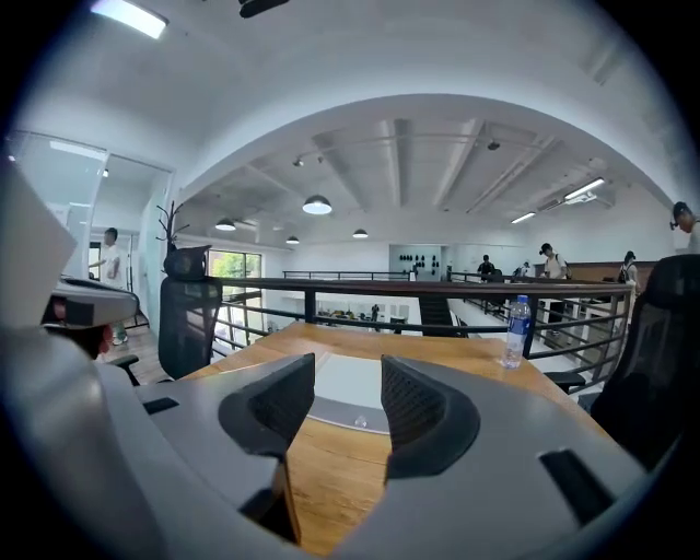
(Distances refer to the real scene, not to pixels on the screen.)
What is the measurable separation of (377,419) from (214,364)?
0.491 metres

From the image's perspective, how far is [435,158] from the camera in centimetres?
304.1

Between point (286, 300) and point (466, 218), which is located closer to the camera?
point (466, 218)

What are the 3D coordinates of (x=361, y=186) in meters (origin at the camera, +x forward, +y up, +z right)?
(4.654, 2.726, 0.318)

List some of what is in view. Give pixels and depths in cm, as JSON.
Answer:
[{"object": "box", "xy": [347, 394], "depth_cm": 26.6}]

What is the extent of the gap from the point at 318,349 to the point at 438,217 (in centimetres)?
631.6

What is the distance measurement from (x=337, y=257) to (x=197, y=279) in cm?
615.0

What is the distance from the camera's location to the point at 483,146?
7.170 ft

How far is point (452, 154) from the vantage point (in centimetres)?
279.5

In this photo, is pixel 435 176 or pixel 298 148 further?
pixel 435 176

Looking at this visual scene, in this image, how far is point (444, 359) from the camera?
0.484 metres

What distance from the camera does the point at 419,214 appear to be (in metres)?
5.586

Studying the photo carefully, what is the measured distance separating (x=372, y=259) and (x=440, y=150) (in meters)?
4.228

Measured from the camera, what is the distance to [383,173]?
3969mm

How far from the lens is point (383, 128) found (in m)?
2.456

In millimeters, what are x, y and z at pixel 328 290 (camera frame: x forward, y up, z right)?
(923, -78, -125)

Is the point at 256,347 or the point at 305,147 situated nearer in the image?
the point at 256,347

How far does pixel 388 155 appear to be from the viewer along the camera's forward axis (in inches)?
126.35
